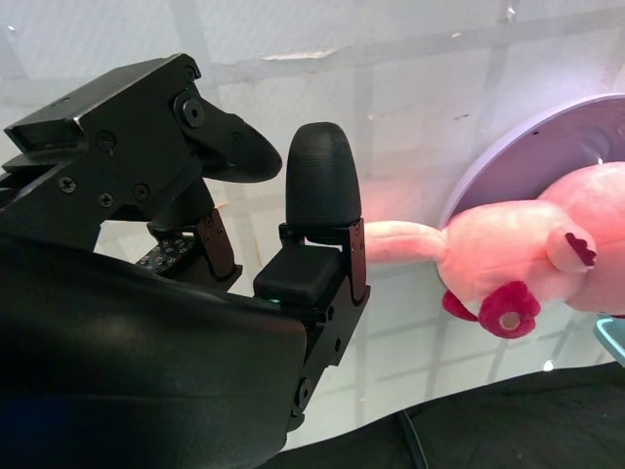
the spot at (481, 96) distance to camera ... 0.25 metres
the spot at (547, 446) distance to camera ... 0.81 metres
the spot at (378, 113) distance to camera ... 0.24 metres
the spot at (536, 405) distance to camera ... 0.87 metres
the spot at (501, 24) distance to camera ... 0.22 metres
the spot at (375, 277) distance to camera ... 0.34 metres
